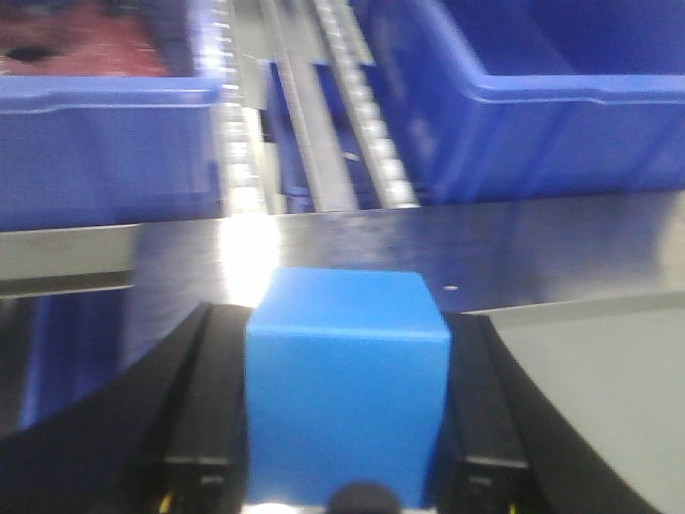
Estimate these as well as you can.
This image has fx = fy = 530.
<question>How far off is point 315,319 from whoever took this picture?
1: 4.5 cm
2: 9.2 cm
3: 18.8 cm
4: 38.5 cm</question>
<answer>2</answer>
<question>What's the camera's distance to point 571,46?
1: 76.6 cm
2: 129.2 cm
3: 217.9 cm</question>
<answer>1</answer>
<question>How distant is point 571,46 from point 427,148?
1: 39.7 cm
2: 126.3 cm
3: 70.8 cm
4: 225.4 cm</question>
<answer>1</answer>
